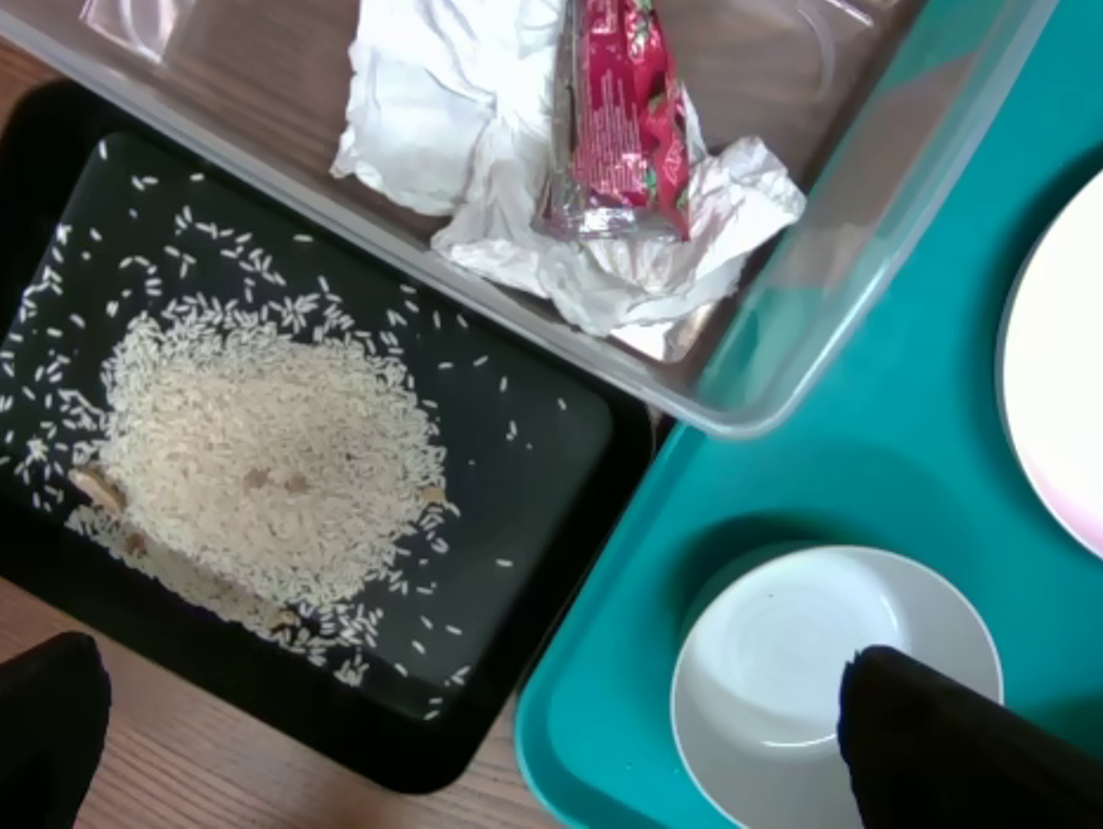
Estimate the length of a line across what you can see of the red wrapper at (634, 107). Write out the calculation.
Actual size: about 4.4 cm
Edges: (555, 107), (682, 107)
Apparent size = 682 - 555 = 127 px
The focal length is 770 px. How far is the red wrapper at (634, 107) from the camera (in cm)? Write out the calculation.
Distance from the camera = focal length * actual size / apparent size = 770 * 4.4 / 127 = 26.7 cm
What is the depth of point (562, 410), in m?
0.322
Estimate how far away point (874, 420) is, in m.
0.315
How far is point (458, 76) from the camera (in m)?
0.292
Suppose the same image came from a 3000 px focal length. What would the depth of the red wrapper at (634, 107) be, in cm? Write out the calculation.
Distance from the camera = focal length * actual size / apparent size = 3000 * 4.4 / 127 = 103.9 cm
